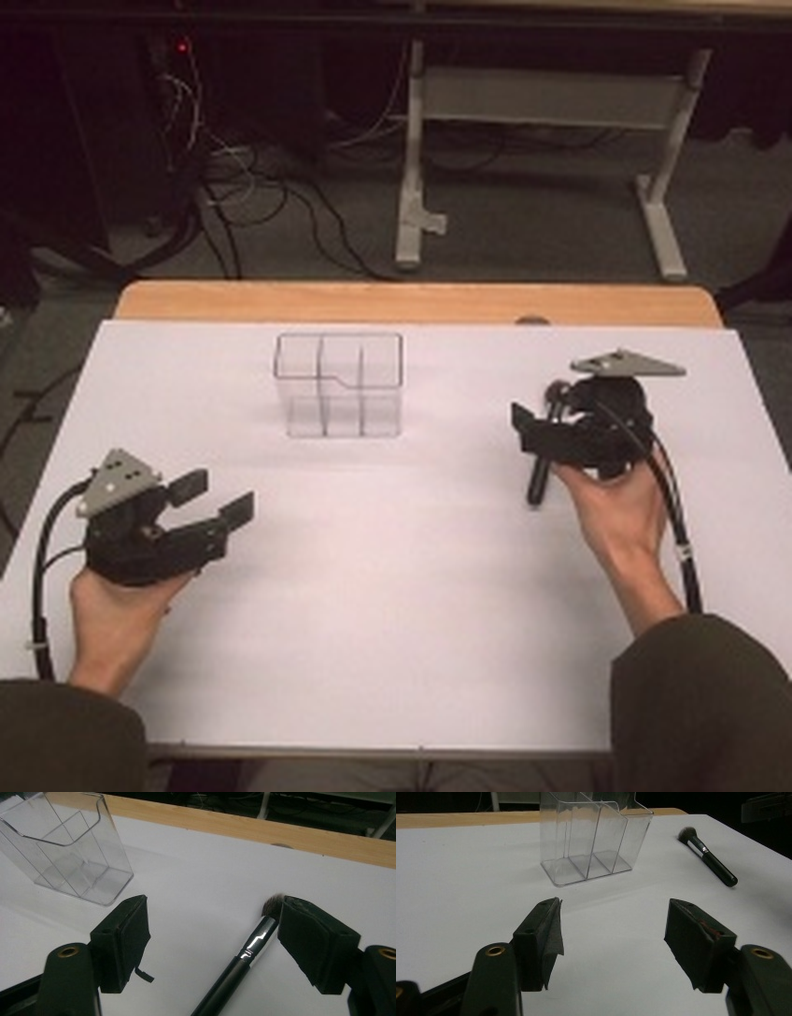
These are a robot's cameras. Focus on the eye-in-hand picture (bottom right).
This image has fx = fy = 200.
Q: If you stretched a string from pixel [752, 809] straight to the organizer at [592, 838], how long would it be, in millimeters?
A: 203 millimeters.
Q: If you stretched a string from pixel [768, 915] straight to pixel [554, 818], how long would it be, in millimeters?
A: 323 millimeters.
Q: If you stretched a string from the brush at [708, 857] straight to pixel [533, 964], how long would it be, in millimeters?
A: 373 millimeters.
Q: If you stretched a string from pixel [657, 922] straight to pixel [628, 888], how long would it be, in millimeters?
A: 62 millimeters.
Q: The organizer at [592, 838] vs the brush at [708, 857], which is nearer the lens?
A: The organizer.
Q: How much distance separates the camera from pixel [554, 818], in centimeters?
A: 19.7 centimeters.
